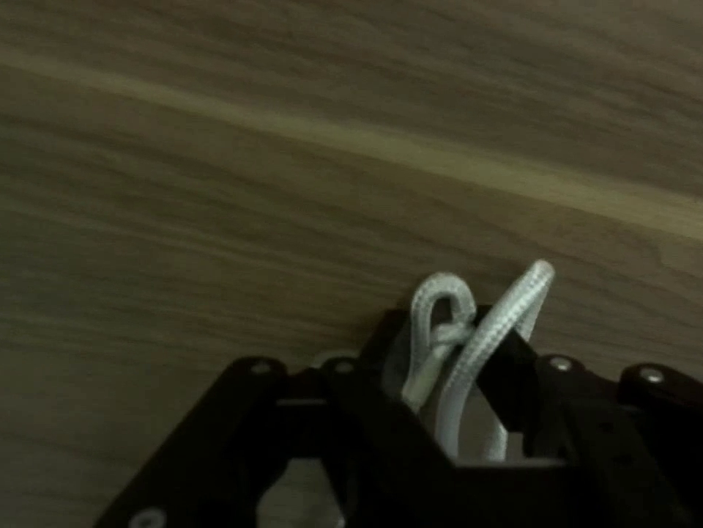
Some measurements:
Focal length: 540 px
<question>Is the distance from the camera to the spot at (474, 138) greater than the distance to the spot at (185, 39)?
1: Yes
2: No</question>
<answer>1: Yes</answer>
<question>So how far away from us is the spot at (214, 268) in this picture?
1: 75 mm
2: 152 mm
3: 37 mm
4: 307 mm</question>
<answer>2: 152 mm</answer>
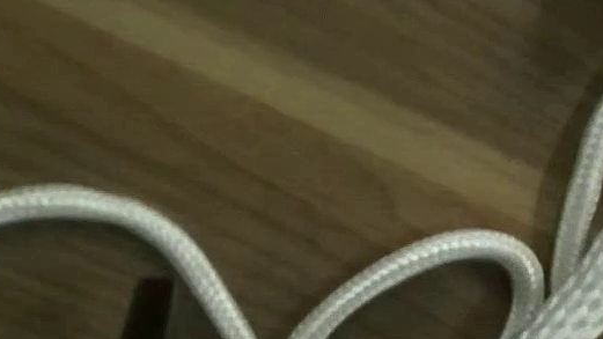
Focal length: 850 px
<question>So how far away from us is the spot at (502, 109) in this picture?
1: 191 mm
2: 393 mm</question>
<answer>1: 191 mm</answer>
